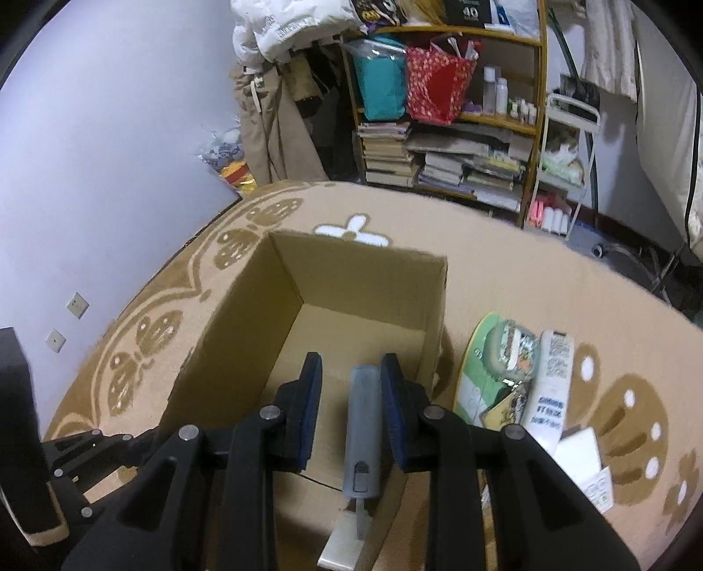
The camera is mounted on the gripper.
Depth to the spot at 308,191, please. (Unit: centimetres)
49.4 centimetres
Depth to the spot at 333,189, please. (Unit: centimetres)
48.2 centimetres
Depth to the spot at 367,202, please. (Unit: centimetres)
43.2 centimetres
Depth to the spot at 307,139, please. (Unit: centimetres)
95.3 centimetres
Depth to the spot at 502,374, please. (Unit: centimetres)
20.5 centimetres
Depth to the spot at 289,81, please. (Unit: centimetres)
79.0 centimetres
